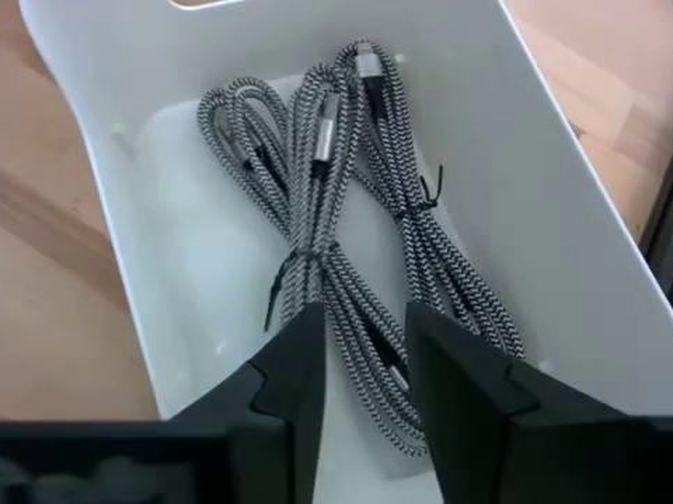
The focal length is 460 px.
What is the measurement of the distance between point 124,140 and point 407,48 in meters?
0.13

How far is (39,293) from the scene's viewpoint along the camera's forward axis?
0.18 m

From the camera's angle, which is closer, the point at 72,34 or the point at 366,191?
the point at 72,34

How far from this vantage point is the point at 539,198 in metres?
0.15

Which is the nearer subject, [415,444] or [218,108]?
[415,444]

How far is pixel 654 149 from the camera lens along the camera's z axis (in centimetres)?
23.6

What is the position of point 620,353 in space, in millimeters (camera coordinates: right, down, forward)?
(87, 31, 140)

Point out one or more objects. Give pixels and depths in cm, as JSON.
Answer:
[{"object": "white tray", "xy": [560, 210], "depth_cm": 14.4}]

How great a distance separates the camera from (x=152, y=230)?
0.609 feet

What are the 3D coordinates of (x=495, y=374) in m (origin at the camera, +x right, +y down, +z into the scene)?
(0.025, 0.019, 0.072)

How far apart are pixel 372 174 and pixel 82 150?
12.6cm

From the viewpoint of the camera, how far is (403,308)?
0.616 ft

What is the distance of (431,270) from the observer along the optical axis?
0.18 metres

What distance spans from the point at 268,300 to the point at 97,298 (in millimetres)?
67

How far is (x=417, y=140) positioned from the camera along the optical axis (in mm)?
204

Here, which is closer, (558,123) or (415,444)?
(558,123)

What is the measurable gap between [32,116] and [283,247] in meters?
0.12

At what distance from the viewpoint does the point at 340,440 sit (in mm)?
173
